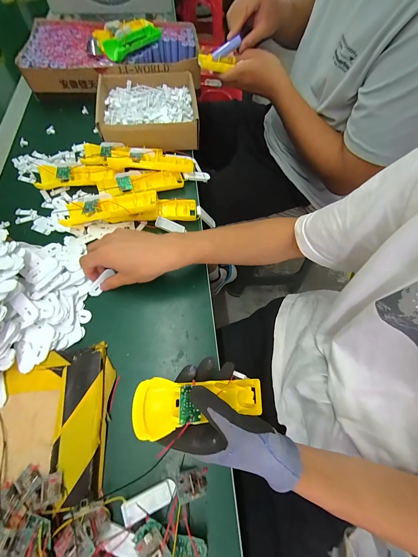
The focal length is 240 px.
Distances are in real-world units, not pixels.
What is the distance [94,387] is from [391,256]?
1.248 feet

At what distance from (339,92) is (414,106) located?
0.440 feet

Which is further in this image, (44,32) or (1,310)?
(44,32)

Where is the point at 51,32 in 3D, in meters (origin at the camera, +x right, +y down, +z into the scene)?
(-0.375, -0.585, 0.562)

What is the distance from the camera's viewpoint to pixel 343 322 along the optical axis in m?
0.33

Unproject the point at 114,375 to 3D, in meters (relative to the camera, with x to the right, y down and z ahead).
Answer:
(-0.129, 0.133, 0.322)

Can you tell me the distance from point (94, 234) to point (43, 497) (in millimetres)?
349

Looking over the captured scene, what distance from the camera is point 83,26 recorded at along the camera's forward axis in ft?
1.90

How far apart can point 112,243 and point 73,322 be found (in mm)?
132

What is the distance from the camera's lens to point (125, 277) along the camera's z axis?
33.7 cm

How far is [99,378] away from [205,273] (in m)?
0.21

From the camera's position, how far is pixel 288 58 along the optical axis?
2.097 ft

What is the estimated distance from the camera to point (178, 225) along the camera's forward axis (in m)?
0.42

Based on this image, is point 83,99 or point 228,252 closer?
point 228,252

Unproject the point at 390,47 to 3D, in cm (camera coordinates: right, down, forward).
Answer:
(25.7, -32.7, 33.4)

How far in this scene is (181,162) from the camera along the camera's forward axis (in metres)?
0.48

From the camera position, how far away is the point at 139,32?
563 mm

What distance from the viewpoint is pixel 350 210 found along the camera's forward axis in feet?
0.92

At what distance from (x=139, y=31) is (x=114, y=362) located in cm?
74.5

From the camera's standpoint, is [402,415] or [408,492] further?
[402,415]

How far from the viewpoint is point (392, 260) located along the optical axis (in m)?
0.25

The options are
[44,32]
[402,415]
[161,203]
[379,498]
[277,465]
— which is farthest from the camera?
[44,32]

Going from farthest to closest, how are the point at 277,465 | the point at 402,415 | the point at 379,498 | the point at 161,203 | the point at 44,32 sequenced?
1. the point at 44,32
2. the point at 161,203
3. the point at 402,415
4. the point at 379,498
5. the point at 277,465
